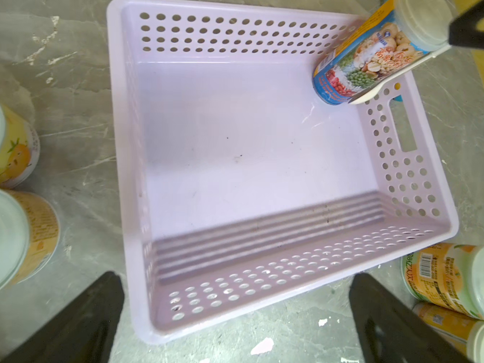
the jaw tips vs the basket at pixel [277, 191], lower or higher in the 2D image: lower
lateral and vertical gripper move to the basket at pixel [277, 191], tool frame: right: 0.057 m; down: 0.091 m
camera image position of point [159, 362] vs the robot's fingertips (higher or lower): lower
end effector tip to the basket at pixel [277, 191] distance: 0.212 m
